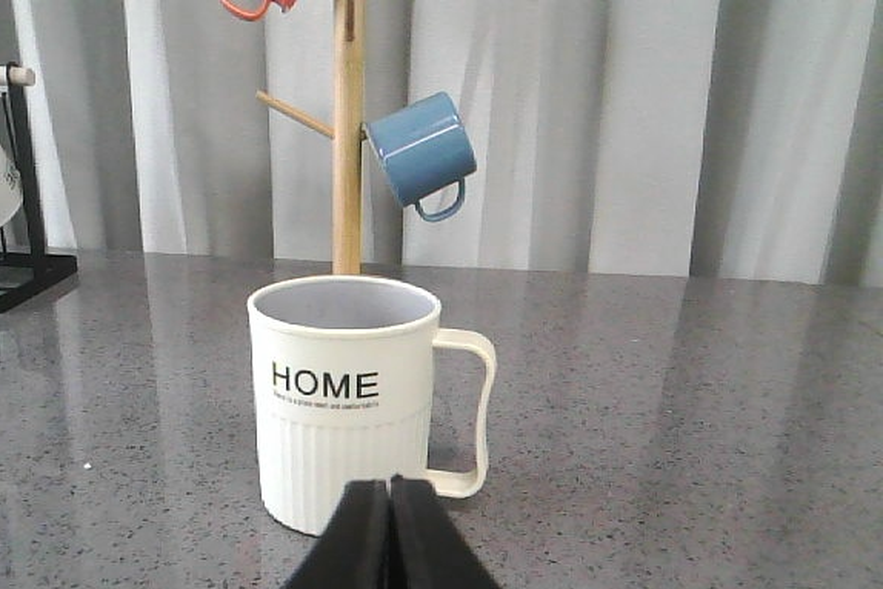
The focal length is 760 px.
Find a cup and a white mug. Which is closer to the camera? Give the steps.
Cup: pixel (423, 149), depth ≈ 56.0 cm
White mug: pixel (340, 345), depth ≈ 29.1 cm
Depths: 29.1 < 56.0
Closer: white mug
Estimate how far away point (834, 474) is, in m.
0.394
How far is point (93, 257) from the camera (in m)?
0.754
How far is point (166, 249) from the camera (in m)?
0.790
